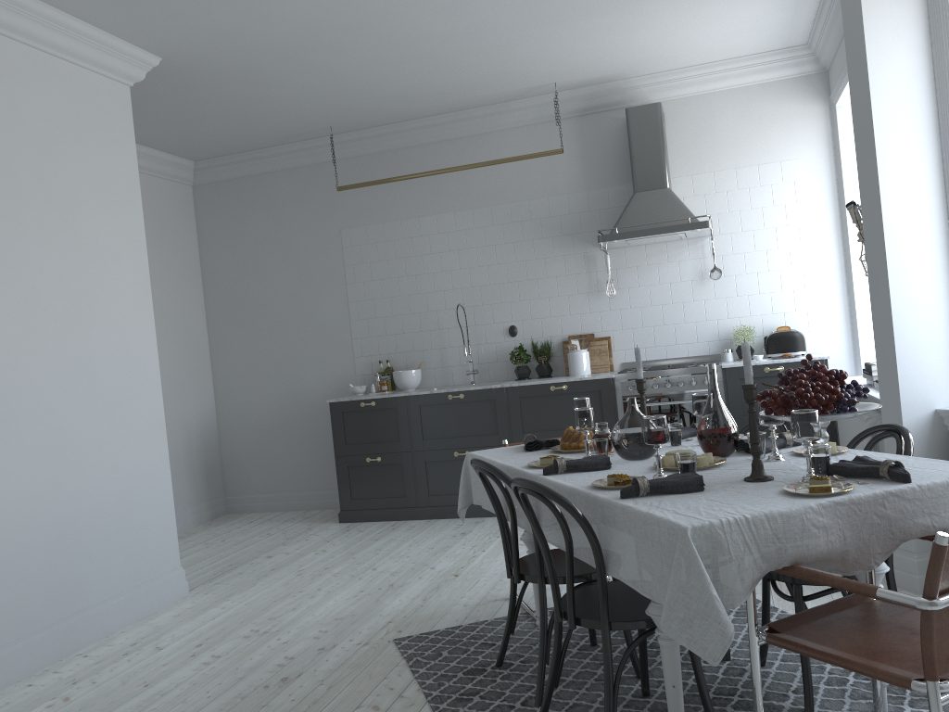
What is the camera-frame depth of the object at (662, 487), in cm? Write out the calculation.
Opposite edges: (620, 490), (704, 483)
Physical size across the view: about 25.2 cm
Size in the image = sqrt((704 - 620)^2 + (490 - 483)^2) = 84 px
Focal length: about 820 px
Depth = focal length * physical size / size in the image = 820 * 25.2 / 84 = 246.0 cm
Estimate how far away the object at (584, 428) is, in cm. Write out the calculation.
Opposite edges: (583, 406), (586, 456)
Physical size across the view: about 19.9 cm
Size in the image = sqrt((586 - 583)^2 + (456 - 406)^2) = 50 px
Depth = focal length * physical size / size in the image = 820 * 19.9 / 50 = 326.4 cm
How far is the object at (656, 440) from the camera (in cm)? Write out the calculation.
Opposite edges: (655, 415), (655, 478)
Physical size across the view: about 20.7 cm
Size in the image = 478 - 415 = 63 px
Depth = focal length * physical size / size in the image = 820 * 20.7 / 63 = 269.4 cm
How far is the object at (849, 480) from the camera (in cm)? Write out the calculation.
Opposite edges: (831, 476), (866, 483)
Physical size across the view: about 10.5 cm
Size in the image = sqrt((866 - 831)^2 + (483 - 476)^2) = 36 px
Depth = focal length * physical size / size in the image = 820 * 10.5 / 36 = 239.2 cm
